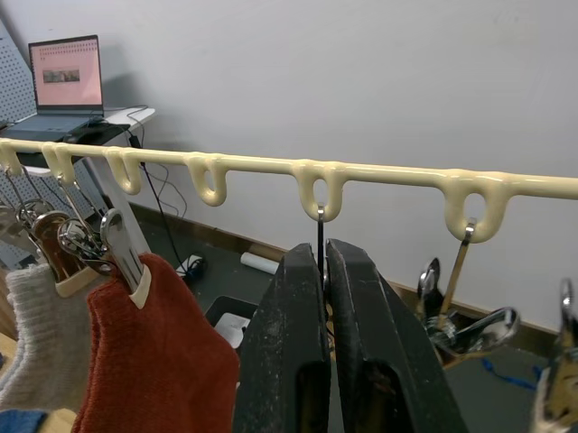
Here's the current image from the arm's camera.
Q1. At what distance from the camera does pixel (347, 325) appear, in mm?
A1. ~68 millimeters.

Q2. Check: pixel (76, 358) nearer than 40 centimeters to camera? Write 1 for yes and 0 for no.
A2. 1

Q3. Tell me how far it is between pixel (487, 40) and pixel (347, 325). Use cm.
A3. ~76.5 centimeters.

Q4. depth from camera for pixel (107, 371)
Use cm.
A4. ~14.9 centimeters.

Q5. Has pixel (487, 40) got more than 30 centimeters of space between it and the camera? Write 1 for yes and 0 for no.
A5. 1

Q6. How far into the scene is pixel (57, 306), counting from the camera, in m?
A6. ~0.166 meters.

